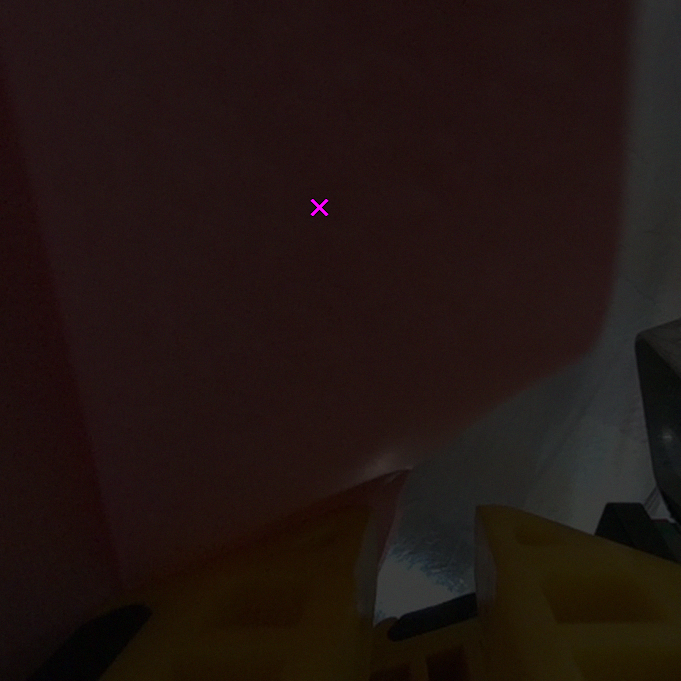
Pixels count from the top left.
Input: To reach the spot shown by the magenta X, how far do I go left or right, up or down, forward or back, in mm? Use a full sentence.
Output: My fingers reach the spot shown by the magenta X once I move 12 millimetres to the left, 51 millimetres up and 2 millimetres forward.
